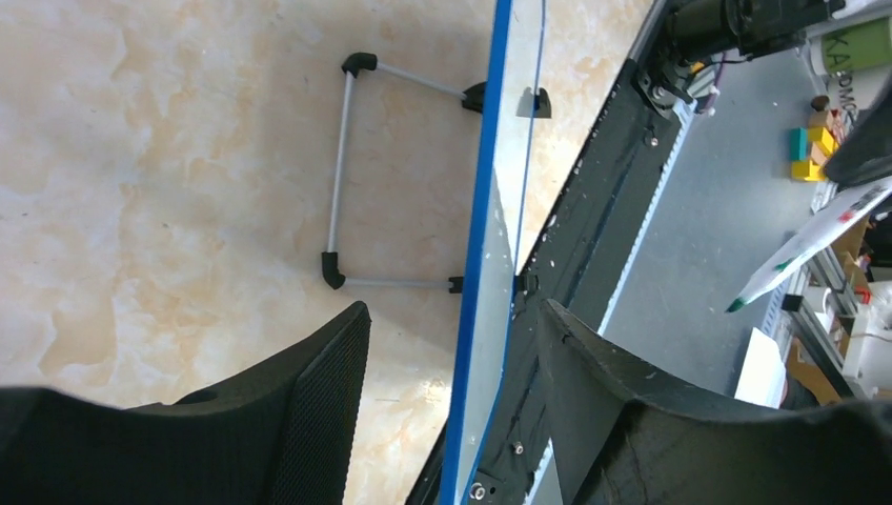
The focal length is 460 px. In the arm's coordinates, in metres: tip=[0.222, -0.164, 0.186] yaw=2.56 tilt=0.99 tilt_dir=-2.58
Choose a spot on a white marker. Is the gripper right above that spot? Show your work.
White marker: at (859, 199)
Going straight down, the gripper lands at: (309, 280)
Error right in the picture ≈ 0.111 m
Error up in the picture ≈ 0.037 m
Picture right, in the arm's axes = (cos(yaw), sin(yaw)) = (cos(2.56), sin(2.56)) = (-0.836, 0.549)
Picture up, in the arm's axes = (-sin(yaw), cos(yaw)) = (-0.549, -0.836)
Move = error right × picture right + error up × picture up = 0.111 × (-0.836, 0.549) + 0.037 × (-0.549, -0.836) = (-0.113, 0.030) m
Goal = tip + move = (0.222, -0.164) + (-0.113, 0.030) = (0.109, -0.134) m
Length of the move = √((-0.113)² + 0.030²) = 0.117 m
Lined up (within 0.02 m)? 0.117 ≥ 0.02, so no
